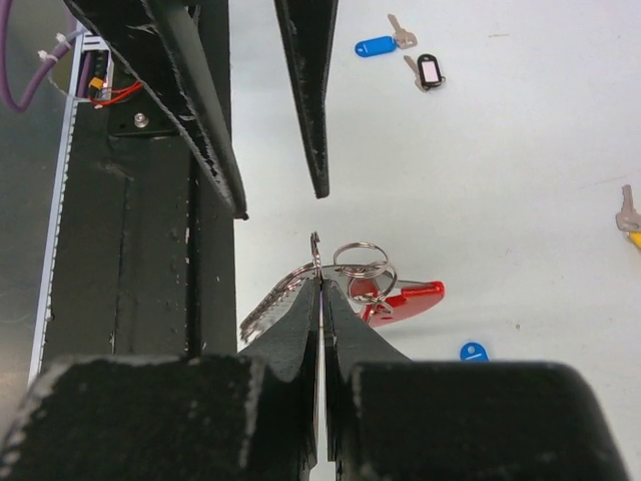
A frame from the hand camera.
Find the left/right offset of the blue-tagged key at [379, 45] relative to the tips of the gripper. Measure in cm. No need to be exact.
right by 6cm

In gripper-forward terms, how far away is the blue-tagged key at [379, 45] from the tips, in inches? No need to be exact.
about 14in

